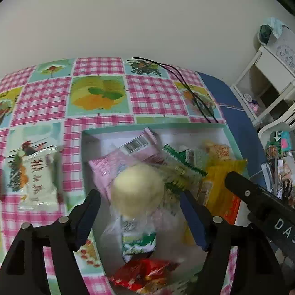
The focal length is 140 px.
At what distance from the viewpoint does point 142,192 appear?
123 millimetres

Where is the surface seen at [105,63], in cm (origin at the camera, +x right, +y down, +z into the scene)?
(-10.3, -21.4, 29.3)

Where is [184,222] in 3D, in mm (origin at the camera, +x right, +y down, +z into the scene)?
(56, 110, 180)

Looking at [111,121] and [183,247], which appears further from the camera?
[111,121]

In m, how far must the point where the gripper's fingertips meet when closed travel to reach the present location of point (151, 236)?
0.061

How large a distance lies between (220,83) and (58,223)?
1.975ft

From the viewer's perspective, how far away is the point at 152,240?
0.135 metres

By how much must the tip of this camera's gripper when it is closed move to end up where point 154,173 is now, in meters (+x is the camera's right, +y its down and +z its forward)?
(0.015, -0.017, 0.007)

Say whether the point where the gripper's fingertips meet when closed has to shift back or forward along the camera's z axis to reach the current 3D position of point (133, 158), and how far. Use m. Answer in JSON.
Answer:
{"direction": "forward", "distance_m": 0.038}

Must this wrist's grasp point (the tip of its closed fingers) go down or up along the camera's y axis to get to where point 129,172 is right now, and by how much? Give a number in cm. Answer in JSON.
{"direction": "up", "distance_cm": 1.9}

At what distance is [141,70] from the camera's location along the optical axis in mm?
315

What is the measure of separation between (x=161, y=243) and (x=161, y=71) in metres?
0.384

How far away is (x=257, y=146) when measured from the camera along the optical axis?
347mm

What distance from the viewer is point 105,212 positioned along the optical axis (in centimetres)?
15.9

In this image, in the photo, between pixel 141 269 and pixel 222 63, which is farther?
pixel 222 63

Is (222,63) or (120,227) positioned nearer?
(120,227)

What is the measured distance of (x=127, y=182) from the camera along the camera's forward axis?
0.123 meters

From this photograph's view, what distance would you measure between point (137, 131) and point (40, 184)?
0.526ft

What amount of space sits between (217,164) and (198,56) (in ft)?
1.309

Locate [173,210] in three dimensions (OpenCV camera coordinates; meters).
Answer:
(0.040, 0.090, 0.185)

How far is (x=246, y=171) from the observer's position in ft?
0.766

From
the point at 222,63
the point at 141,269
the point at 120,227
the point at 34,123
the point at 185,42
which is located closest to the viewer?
the point at 141,269

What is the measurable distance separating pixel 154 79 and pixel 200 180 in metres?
0.259

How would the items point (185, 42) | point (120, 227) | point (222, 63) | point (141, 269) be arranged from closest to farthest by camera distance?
point (141, 269)
point (120, 227)
point (185, 42)
point (222, 63)

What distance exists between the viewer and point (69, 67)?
0.850 feet

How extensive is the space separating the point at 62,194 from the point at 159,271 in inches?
6.00

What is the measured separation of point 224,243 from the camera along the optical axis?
2.01 inches
